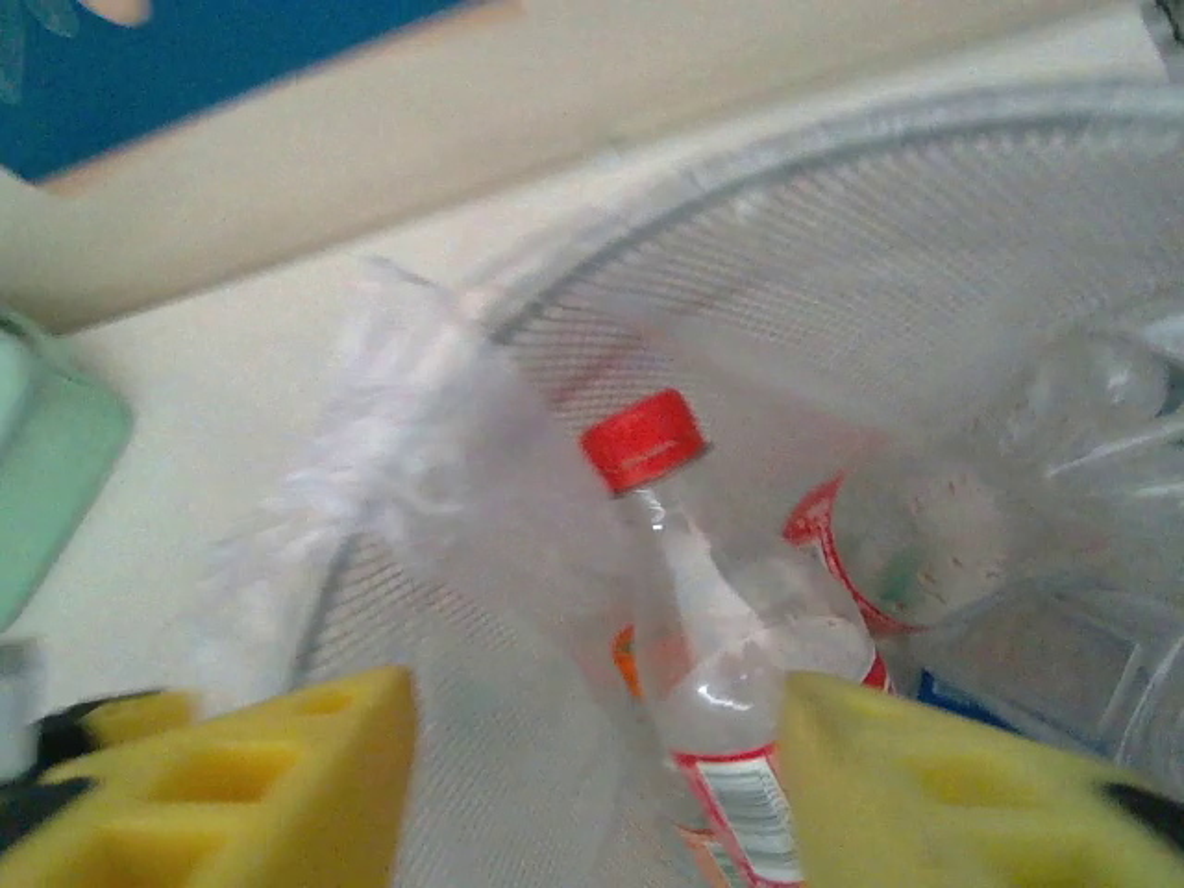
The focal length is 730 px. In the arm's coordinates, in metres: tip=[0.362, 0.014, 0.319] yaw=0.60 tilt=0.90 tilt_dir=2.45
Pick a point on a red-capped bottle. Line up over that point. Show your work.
Red-capped bottle: pixel (713, 628)
Going straight down, the gripper lands at: (721, 720)
Offset right in the image ≈ -0.001 m
Offset up in the image ≈ 0.022 m
Image right, in the arm's axes = (cos(yaw), sin(yaw)) = (cos(0.60), sin(0.60)) = (0.825, 0.565)
Image up, in the arm's axes = (-sin(yaw), cos(yaw)) = (-0.565, 0.825)
Move = offset right · image right + offset up · image up = -0.001 · (0.825, 0.565) + 0.022 · (-0.565, 0.825) = (-0.013, 0.018) m
New position = tip + move = (0.362, 0.014) + (-0.013, 0.018) = (0.349, 0.032) m
Length of the move = √((-0.013)² + 0.018²) = 0.022 m
Lined up before moving (within 0.02 m)? 0.022 ≥ 0.02, so no
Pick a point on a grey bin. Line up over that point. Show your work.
Grey bin: pixel (833, 317)
Going straight down, the gripper lands at: (721, 720)
Offset right in the image ≈ 0.038 m
Offset up in the image ≈ 0.099 m
Image right, in the arm's axes = (cos(yaw), sin(yaw)) = (cos(0.60), sin(0.60)) = (0.825, 0.565)
Image up, in the arm's axes = (-sin(yaw), cos(yaw)) = (-0.565, 0.825)
Move = offset right · image right + offset up · image up = 0.038 · (0.825, 0.565) + 0.099 · (-0.565, 0.825) = (-0.025, 0.103) m
New position = tip + move = (0.362, 0.014) + (-0.025, 0.103) = (0.337, 0.117) m
Length of the move = √((-0.025)² + 0.103²) = 0.106 m
Lined up before moving (within 0.02 m)? 0.106 ≥ 0.02, so no
